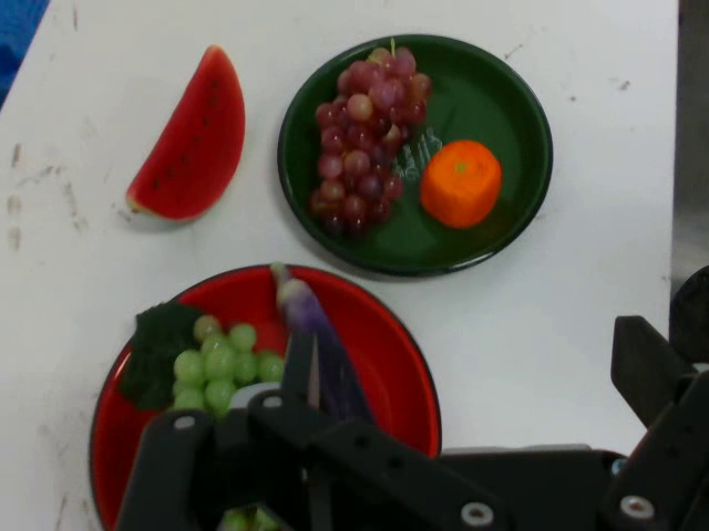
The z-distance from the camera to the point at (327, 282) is 0.497 meters.
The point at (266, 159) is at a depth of 0.581 meters.
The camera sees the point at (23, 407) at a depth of 0.516 meters.
